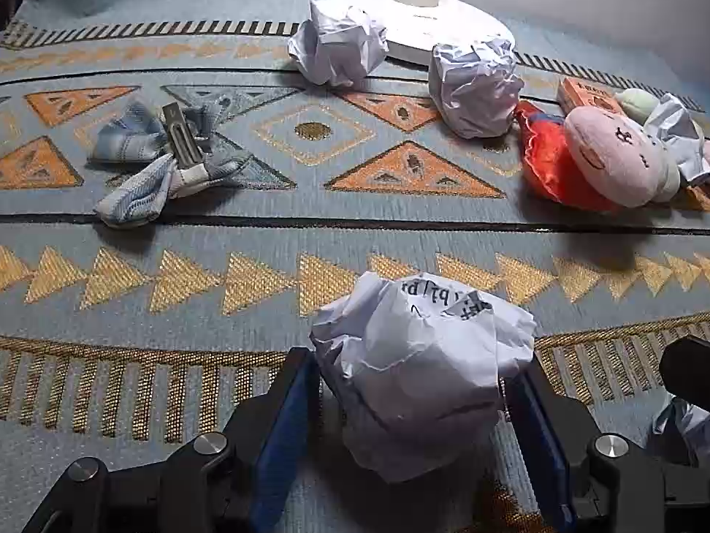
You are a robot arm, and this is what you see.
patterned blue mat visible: Yes
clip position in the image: (x=165, y=153)
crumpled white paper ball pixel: (x=420, y=339)
